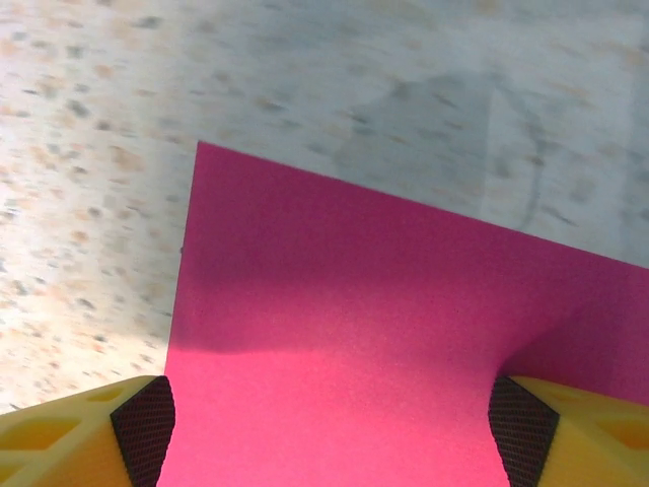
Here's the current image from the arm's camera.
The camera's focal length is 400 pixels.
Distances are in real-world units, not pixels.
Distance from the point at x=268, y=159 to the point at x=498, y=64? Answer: 5.0 cm
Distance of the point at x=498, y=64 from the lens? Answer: 7.5 cm
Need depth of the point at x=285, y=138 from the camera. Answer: 8.7 cm
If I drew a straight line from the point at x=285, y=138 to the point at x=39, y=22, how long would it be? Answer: 6.4 cm
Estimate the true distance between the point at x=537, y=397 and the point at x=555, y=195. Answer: 3.9 cm
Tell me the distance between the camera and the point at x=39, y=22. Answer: 9.1 cm
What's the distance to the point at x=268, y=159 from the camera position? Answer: 8.9 cm
